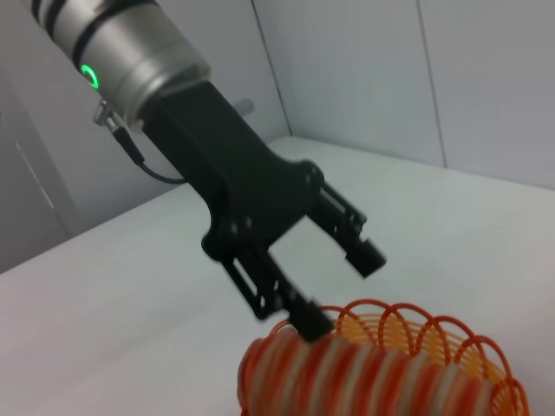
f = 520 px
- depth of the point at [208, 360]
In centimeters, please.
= 43.7
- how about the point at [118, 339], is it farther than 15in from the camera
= yes
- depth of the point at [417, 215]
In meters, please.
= 0.540
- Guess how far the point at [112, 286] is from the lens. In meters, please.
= 0.617
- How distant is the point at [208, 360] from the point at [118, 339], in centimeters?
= 12.1
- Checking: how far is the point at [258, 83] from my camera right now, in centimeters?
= 89.7
